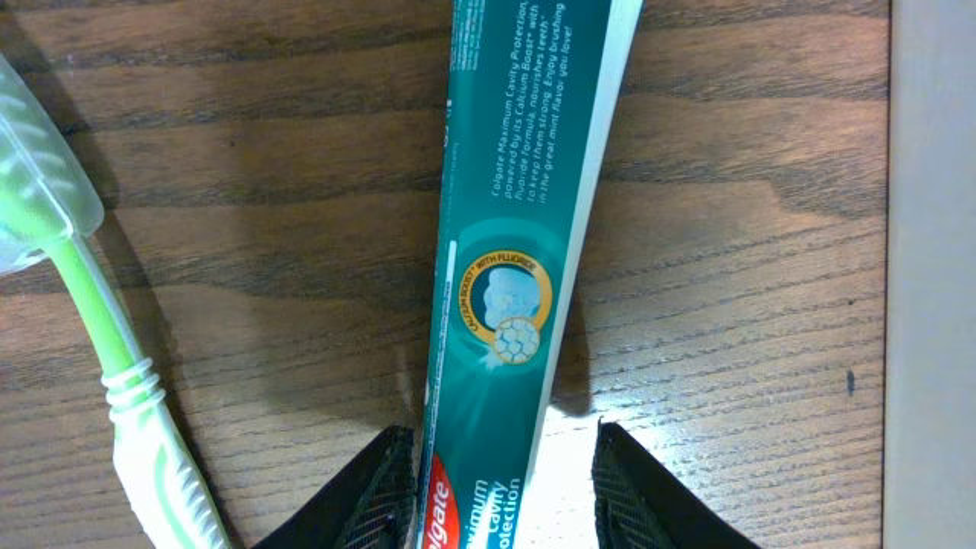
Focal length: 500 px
<question>Should you shift left or right to be lined up with the toothbrush? Use a full sentence.</question>
<answer>To line up with the toothbrush, the gripper must shift left.</answer>
<question>What vertical offset, in the gripper frame, lies between the toothbrush and the gripper's approach axis? Use a full sentence.</question>
<answer>The up/down offset of the toothbrush from the tool axis, in the gripper's frame, is 46 millimetres up.</answer>
